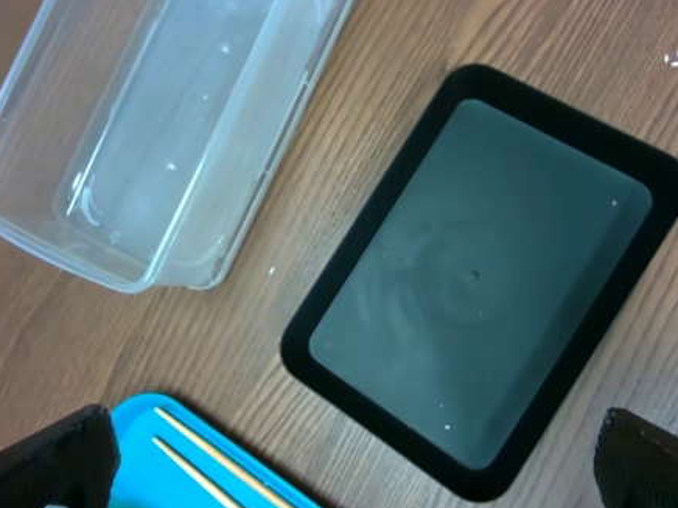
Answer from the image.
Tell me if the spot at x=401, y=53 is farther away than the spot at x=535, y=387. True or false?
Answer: true
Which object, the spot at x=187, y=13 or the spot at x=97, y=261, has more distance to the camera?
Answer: Checking the spot at x=187, y=13 against the spot at x=97, y=261, the farther from the camera turns out to be the spot at x=187, y=13.
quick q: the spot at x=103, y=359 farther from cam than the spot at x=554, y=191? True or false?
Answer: true
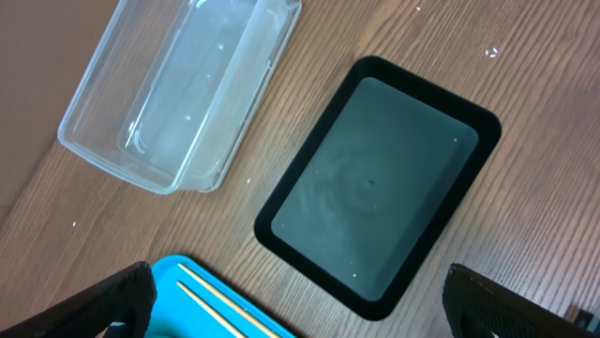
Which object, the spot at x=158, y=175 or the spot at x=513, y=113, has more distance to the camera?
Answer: Checking the spot at x=158, y=175 against the spot at x=513, y=113, the farther from the camera turns out to be the spot at x=158, y=175.
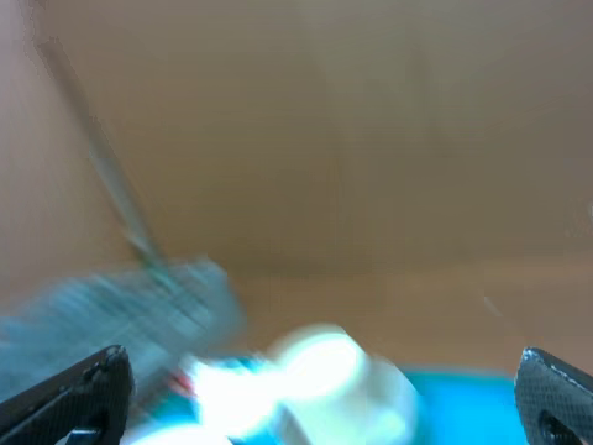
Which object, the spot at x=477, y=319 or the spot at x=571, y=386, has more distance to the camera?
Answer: Checking the spot at x=477, y=319 against the spot at x=571, y=386, the farther from the camera turns out to be the spot at x=477, y=319.
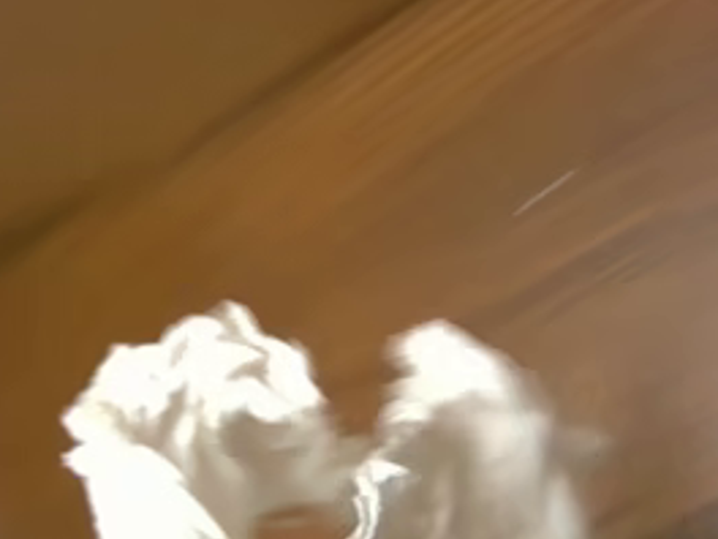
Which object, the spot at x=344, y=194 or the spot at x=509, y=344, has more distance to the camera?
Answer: Checking the spot at x=344, y=194 against the spot at x=509, y=344, the farther from the camera turns out to be the spot at x=344, y=194.
